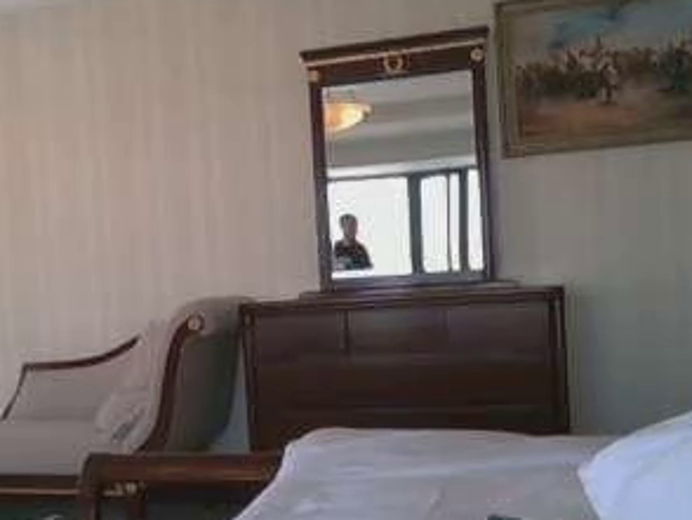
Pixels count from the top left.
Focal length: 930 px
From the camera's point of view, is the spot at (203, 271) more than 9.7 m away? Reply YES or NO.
NO
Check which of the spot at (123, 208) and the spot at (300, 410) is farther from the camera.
the spot at (123, 208)
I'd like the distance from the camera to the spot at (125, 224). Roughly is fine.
4.1 m
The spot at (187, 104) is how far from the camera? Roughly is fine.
4.0 m
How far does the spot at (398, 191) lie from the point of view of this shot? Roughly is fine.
3.8 m
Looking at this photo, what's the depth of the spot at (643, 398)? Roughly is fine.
3.7 m
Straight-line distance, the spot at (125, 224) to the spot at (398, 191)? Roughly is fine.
1.2 m
